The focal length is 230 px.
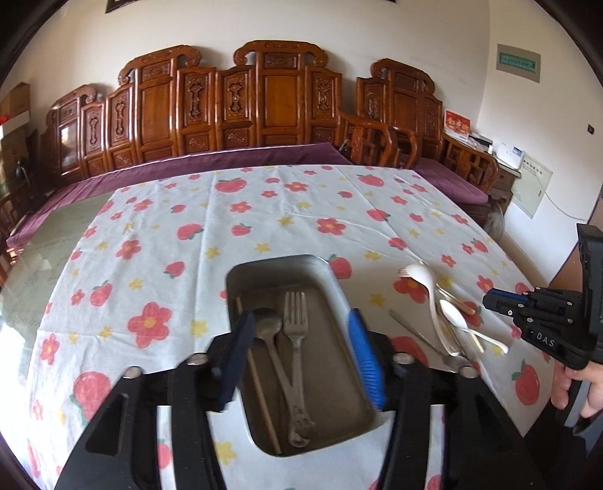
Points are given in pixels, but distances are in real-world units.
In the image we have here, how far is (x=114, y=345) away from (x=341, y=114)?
1.333 meters

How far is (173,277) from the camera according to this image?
308 millimetres

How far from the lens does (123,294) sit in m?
0.270

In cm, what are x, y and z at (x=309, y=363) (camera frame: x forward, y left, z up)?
(23.4, -0.9, -11.7)

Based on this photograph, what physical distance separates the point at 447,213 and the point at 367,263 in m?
0.354

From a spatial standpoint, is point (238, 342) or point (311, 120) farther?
point (311, 120)

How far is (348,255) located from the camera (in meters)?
0.371

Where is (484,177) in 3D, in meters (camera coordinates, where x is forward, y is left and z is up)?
(1.018, -1.118, 0.482)

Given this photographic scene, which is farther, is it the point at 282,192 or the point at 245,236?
the point at 282,192

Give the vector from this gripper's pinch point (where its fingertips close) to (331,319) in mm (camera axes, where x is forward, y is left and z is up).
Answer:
(148, -37, -43)

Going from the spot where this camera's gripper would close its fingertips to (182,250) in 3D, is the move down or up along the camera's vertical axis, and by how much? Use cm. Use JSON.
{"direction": "up", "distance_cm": 4.4}

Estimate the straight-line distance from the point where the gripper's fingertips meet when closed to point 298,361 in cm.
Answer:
12.9

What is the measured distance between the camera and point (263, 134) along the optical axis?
1.124 meters

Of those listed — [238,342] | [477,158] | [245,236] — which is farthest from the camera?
[477,158]

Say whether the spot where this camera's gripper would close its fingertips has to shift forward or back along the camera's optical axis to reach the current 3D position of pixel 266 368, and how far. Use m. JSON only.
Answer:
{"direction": "forward", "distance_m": 0.095}

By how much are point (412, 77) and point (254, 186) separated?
4.646 ft

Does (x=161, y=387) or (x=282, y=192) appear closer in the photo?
(x=161, y=387)

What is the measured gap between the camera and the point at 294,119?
1.114 m

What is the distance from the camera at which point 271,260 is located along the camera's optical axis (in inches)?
10.78

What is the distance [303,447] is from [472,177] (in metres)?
1.585

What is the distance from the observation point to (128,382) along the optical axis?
5.5 cm

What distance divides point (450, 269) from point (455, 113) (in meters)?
1.646

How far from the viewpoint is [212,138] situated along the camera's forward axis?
1.065 meters

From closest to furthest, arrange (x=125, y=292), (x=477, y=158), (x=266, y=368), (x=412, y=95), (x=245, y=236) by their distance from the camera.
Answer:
1. (x=266, y=368)
2. (x=125, y=292)
3. (x=245, y=236)
4. (x=477, y=158)
5. (x=412, y=95)

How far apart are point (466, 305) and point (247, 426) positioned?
345 mm

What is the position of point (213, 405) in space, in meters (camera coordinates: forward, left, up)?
(0.060, 0.029, -0.049)

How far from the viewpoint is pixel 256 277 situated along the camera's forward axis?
0.927 ft
